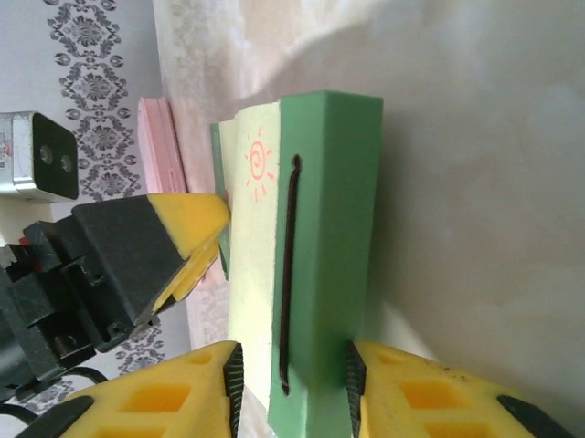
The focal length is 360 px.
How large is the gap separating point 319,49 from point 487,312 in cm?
9.1

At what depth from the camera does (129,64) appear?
430 mm

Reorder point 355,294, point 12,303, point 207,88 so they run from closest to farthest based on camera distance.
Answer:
1. point 355,294
2. point 12,303
3. point 207,88

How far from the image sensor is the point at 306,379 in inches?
3.48

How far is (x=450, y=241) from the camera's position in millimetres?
82

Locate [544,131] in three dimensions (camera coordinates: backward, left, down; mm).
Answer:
(-60, -43, -15)

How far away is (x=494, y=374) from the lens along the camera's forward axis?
0.250 feet

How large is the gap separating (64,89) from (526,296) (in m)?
0.490

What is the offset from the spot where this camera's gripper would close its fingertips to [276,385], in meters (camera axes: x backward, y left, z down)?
(-0.007, 0.005, 0.010)

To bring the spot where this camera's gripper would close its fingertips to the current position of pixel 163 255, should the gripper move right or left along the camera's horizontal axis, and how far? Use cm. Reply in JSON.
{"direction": "left", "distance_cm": 5.8}

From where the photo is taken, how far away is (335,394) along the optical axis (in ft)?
0.301

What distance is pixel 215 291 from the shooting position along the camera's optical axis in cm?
31.8

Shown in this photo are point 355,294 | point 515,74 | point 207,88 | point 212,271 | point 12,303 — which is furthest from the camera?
point 212,271

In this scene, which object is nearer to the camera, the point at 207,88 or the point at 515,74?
the point at 515,74

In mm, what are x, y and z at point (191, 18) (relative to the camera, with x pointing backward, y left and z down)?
(-248, 70, -142)

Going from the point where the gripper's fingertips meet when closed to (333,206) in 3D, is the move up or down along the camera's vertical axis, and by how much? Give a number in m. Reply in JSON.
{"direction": "up", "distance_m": 0.039}

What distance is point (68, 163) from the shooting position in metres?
0.210

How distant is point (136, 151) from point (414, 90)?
45.1cm

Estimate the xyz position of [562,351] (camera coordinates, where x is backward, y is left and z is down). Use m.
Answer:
(-0.063, -0.048, 0.023)

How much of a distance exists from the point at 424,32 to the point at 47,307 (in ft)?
0.541

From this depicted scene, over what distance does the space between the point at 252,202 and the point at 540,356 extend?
103 mm

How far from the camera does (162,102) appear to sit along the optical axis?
0.368 metres

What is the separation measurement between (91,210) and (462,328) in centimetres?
15.3

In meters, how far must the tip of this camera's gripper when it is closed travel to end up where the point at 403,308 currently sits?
0.033

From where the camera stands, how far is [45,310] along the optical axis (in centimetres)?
14.5

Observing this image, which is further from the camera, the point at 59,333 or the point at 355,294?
the point at 59,333

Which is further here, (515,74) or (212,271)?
(212,271)
